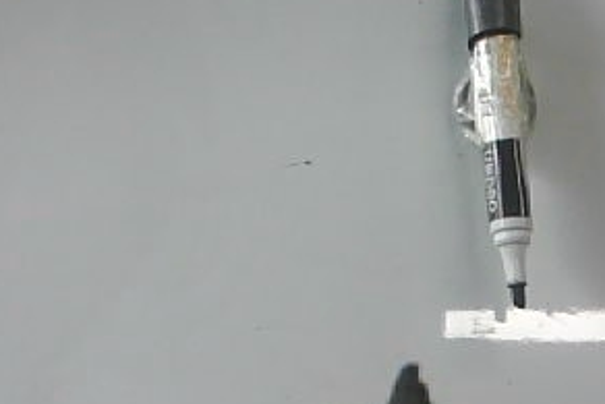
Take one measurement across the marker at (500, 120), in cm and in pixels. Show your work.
True span ≈ 2.8 cm
Edges: (456, 120), (533, 120)
Span in the image = 533 - 456 = 77 px
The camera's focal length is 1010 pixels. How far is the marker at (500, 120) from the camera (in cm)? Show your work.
Distance = focal length * true span / span in the image = 1010 * 2.8 / 77 = 36.7 cm
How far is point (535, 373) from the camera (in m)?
0.363
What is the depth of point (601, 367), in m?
0.364
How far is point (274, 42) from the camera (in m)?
0.379
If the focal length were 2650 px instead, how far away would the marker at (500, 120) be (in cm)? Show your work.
Distance = focal length * true span / span in the image = 2650 * 2.8 / 77 = 96.4 cm
